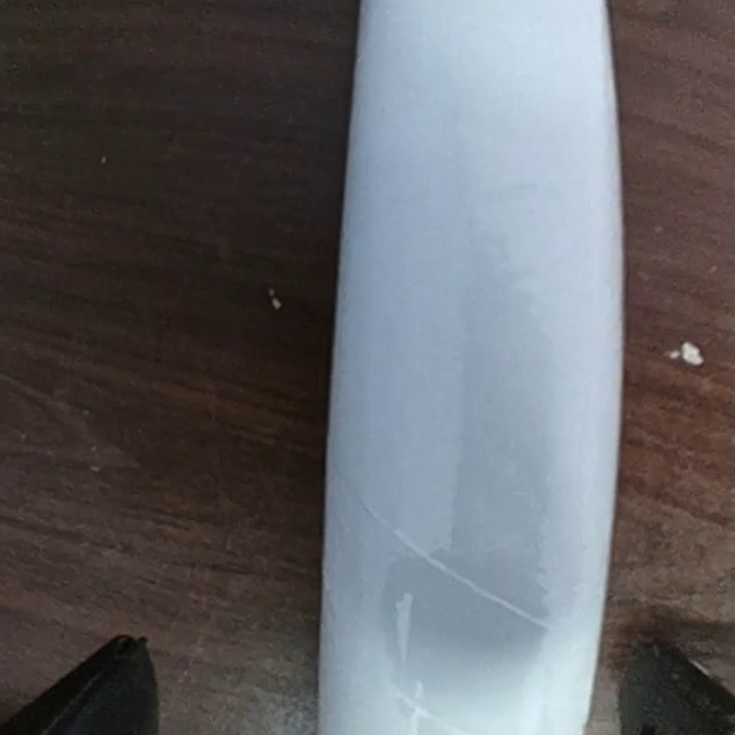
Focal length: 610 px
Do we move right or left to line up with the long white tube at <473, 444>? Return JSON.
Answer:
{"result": "right"}
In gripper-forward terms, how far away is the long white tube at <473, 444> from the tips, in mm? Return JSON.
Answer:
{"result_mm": 32}
